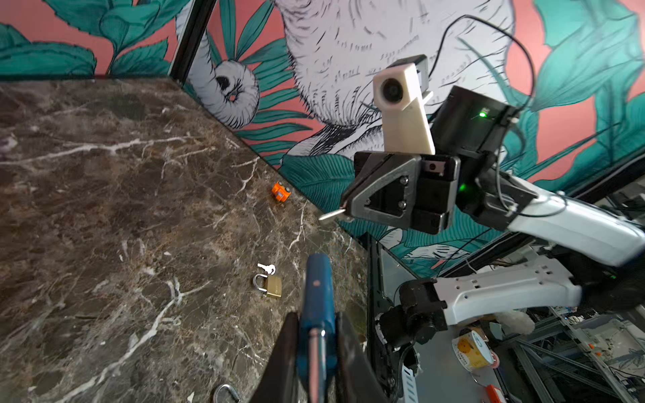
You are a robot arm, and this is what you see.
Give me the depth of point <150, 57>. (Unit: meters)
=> 0.555 m.
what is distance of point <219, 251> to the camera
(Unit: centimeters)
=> 36.9 cm.
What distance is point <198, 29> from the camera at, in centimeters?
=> 59.0 cm.
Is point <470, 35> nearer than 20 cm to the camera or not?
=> No.
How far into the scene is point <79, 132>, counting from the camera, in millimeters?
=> 345 mm.
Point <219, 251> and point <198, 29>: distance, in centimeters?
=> 55.9 cm.
